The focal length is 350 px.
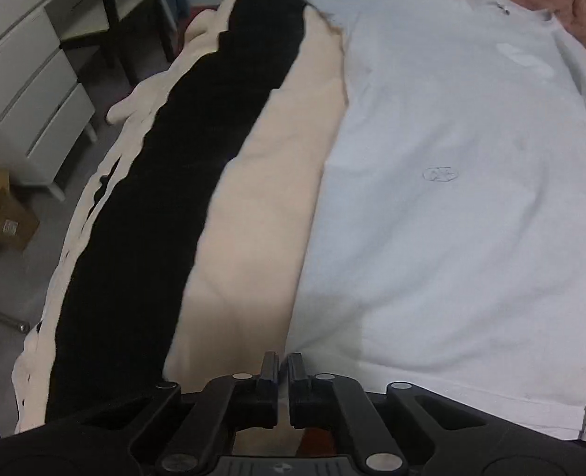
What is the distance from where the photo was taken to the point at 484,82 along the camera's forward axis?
35.8cm

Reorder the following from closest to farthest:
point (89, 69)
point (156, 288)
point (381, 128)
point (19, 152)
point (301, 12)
point (156, 288), point (381, 128), point (301, 12), point (19, 152), point (89, 69)

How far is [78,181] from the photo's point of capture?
3.752 feet

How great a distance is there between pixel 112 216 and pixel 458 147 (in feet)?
1.044

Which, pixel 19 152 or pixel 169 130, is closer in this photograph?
pixel 169 130

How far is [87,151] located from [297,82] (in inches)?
48.42

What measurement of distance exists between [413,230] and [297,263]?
9.6cm

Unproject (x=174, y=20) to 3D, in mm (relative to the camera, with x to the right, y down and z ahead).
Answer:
(-610, -1183, 1529)

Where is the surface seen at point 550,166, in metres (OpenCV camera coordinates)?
(0.282, -0.088, 0.302)

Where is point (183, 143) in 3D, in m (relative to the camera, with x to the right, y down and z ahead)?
(-0.091, -0.082, 0.279)

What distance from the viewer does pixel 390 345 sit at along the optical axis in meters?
0.227

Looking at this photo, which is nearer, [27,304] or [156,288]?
[156,288]

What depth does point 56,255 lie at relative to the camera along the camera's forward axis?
100.3 centimetres

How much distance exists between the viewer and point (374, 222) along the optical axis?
26.6 centimetres

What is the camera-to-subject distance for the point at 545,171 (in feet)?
0.981

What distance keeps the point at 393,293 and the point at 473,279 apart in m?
0.073

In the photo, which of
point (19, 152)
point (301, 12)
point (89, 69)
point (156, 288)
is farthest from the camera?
point (89, 69)

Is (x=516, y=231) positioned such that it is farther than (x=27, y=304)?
No

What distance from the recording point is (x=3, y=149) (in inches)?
30.97

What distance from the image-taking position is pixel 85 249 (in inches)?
9.41

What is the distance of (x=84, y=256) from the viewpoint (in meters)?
0.236

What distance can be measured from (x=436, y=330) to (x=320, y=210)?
126 mm

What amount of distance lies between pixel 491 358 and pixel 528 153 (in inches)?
9.04
